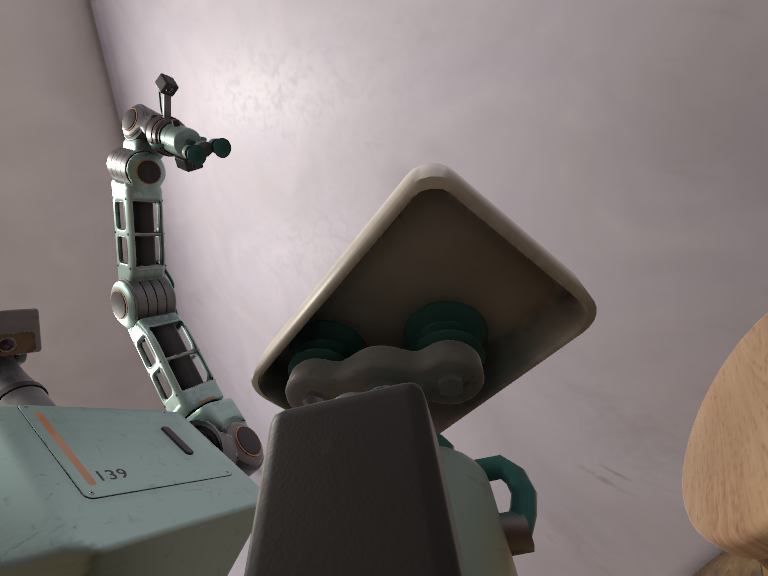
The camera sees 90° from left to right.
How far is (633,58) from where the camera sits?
2.088 feet

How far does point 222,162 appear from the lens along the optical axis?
1402mm

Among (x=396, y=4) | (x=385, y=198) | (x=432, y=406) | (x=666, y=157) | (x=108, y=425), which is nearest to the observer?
(x=432, y=406)

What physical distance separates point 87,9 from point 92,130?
0.45 m

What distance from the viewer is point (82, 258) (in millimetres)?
1816

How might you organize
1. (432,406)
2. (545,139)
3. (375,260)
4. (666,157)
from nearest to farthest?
(375,260) → (432,406) → (666,157) → (545,139)

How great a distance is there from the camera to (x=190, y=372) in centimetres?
73.3

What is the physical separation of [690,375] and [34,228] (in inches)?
91.23

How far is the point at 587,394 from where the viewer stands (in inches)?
36.25

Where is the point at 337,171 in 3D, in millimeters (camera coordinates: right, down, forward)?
(-135, -337, 1102)

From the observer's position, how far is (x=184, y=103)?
54.96 inches

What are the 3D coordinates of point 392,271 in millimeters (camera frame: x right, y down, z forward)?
(3, -6, 135)

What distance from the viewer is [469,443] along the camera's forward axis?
122.4 cm

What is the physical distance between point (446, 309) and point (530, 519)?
0.07 m

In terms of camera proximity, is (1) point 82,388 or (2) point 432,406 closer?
(2) point 432,406

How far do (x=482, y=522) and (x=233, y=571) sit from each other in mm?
2478

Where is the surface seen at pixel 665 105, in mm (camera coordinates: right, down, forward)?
(470, -305, 636)

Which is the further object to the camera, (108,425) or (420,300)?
(108,425)

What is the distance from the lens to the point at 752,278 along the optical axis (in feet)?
2.16

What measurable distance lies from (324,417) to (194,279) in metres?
2.07

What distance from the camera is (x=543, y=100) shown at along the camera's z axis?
735 millimetres

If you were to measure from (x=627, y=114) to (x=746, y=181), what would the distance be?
213mm

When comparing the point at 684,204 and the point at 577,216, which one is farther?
the point at 577,216
